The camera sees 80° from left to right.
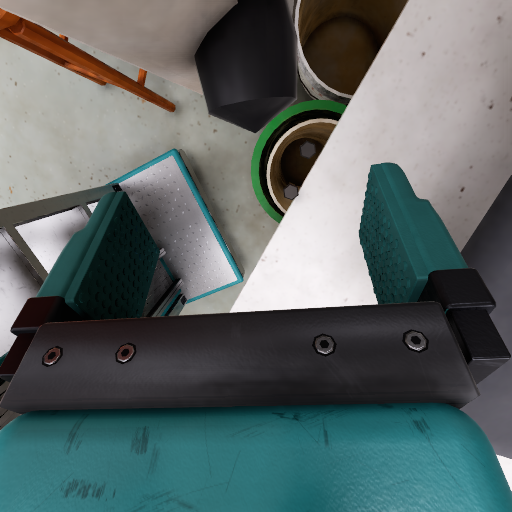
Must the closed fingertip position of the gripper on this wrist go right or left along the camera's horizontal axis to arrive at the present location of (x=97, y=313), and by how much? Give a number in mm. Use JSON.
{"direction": "left", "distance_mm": 48}

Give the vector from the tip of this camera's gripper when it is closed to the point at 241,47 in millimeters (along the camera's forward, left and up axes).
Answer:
(-33, 2, 49)

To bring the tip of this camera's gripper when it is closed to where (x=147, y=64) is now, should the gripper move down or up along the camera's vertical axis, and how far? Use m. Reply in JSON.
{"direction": "up", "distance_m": 0.049}

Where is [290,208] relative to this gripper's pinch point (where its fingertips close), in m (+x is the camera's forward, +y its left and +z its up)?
(0.313, -0.053, 0.052)

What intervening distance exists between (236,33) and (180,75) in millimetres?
46

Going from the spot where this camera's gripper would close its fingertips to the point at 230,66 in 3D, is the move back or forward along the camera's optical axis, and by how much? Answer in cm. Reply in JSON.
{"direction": "back", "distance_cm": 3.0}

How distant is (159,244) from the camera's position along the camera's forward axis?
1175mm

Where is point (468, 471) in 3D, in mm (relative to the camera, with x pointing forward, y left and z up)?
(45, -32, -32)

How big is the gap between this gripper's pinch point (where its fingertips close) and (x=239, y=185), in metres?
1.113

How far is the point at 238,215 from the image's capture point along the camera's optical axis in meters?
1.252

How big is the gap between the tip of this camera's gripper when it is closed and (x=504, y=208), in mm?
232

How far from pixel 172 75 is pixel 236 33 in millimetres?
45

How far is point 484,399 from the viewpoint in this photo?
0.272m

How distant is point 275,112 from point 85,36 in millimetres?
65

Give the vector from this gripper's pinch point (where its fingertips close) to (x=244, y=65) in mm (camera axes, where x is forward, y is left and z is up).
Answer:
(-31, 1, 45)

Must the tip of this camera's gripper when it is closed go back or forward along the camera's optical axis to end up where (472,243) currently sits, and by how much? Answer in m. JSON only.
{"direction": "forward", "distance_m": 0.133}

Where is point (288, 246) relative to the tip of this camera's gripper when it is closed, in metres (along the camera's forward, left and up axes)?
(0.334, -0.053, -0.003)

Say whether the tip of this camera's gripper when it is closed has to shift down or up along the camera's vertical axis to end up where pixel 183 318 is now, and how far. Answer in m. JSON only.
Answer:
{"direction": "down", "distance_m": 0.033}

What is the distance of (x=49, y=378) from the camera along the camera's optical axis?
65 mm

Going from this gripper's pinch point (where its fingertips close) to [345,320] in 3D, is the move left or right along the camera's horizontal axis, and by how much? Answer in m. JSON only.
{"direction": "right", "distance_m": 0.022}
